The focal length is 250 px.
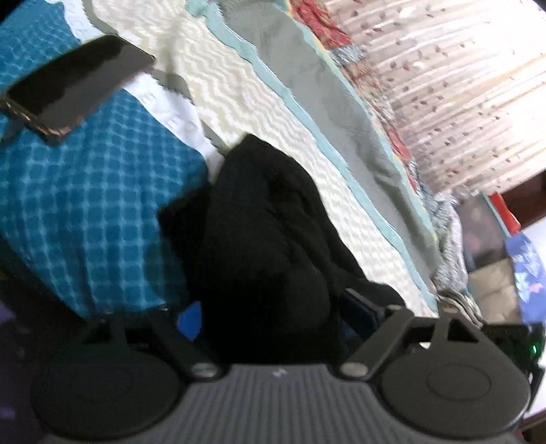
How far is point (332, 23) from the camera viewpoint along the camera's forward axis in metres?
0.794

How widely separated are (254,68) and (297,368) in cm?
48.6

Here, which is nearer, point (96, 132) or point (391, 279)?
point (96, 132)

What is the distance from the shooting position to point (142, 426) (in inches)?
1.42

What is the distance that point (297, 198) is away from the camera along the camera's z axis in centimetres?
17.7

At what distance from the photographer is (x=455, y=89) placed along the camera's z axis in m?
1.024

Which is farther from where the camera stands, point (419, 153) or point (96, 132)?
point (419, 153)

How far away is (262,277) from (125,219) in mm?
86

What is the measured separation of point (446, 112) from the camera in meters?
1.136

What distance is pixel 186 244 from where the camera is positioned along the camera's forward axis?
0.486 feet

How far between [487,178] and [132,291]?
1.972 meters

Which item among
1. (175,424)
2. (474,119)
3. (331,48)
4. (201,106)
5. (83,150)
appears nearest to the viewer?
(175,424)

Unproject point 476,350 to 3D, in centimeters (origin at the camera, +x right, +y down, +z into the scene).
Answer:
(6.1, 3.5, 5.6)

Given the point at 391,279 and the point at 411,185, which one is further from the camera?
the point at 411,185

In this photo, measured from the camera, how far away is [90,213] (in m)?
0.113

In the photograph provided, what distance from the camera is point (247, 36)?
17.31 inches

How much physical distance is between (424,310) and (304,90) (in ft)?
2.286

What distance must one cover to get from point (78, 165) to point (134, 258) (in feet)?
0.222

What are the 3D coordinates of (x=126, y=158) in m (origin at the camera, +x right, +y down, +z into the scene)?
(-0.100, -0.050, 0.140)

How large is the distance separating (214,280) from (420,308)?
2.226 feet

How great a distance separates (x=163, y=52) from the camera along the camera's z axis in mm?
204

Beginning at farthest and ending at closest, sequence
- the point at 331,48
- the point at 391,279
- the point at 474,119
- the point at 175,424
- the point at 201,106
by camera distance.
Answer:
1. the point at 474,119
2. the point at 331,48
3. the point at 391,279
4. the point at 201,106
5. the point at 175,424

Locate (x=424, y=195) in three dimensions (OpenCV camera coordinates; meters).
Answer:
(0.794, -0.221, 1.238)
